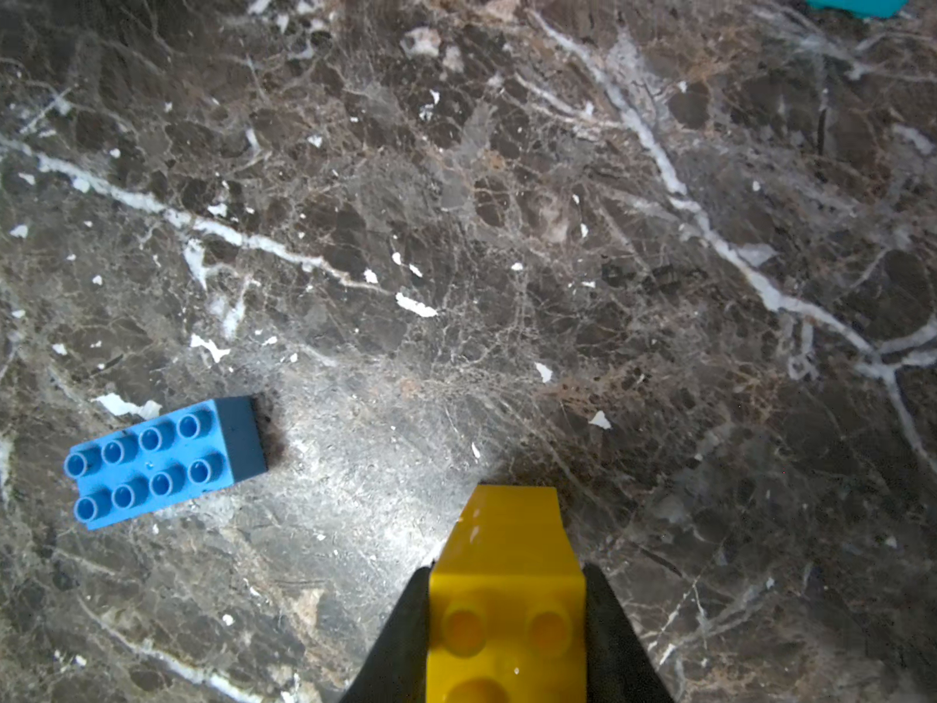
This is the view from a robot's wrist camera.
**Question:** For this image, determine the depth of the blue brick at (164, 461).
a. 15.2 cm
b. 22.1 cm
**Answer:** a

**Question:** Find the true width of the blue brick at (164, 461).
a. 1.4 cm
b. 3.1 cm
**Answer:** b

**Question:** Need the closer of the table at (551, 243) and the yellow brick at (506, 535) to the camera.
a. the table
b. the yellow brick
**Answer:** b

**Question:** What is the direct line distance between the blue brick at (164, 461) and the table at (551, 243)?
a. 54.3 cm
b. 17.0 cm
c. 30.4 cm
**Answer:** b

